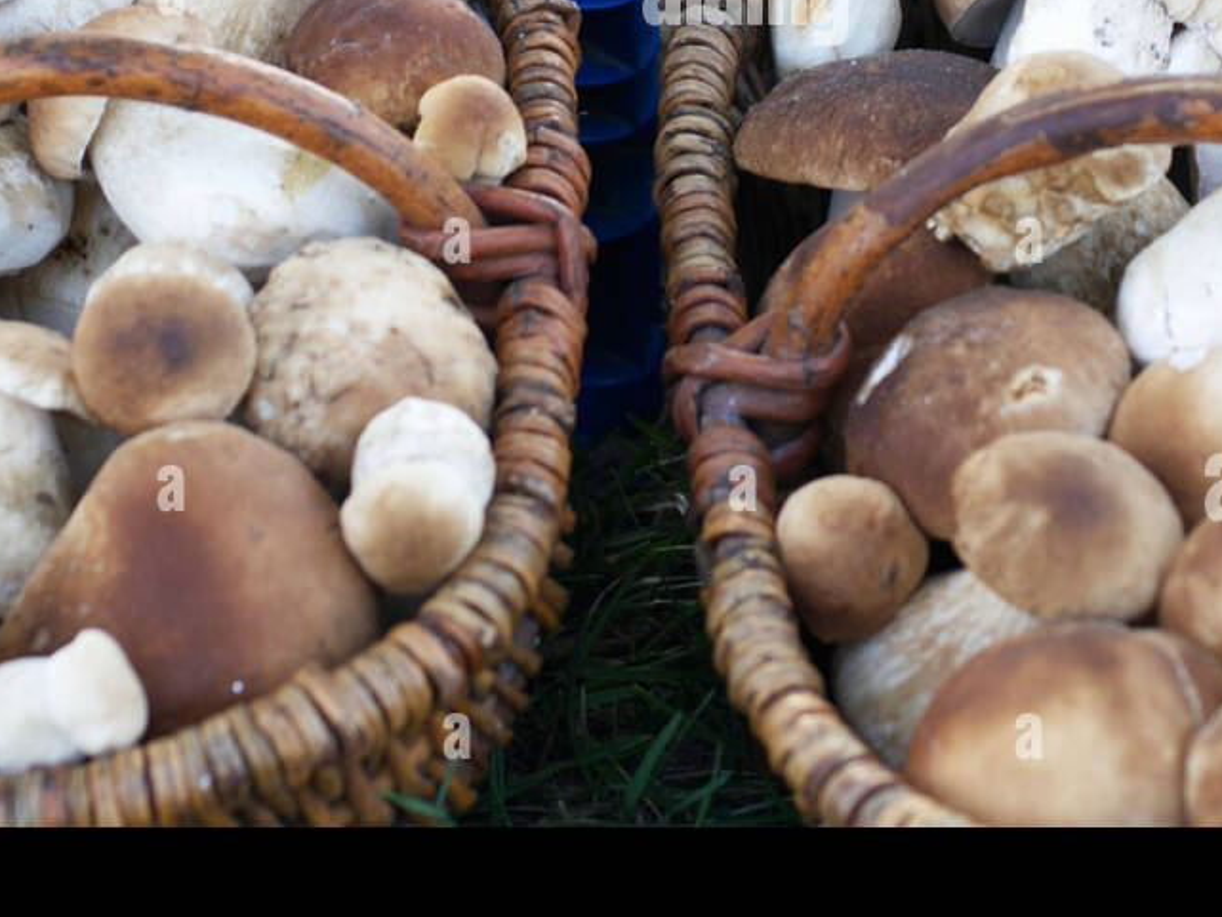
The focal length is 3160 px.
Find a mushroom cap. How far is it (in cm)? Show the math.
Pixel: (201, 570)
Edge pixels: (33, 576), (365, 576)
Size in the image = 365 − 33 = 332 px
Physical size ≈ 9.5 cm
Distance from the camera = focal length × physical size ÷ size in the image = 3160 × 9.5 ÷ 332 = 90.4 cm
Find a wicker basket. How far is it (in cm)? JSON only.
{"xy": [498, 281], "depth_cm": 103.0}
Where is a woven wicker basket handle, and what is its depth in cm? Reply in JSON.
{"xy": [1152, 130], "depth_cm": 94.9}
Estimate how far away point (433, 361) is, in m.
0.970
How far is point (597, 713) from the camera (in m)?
1.166
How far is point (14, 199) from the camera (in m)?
1.026
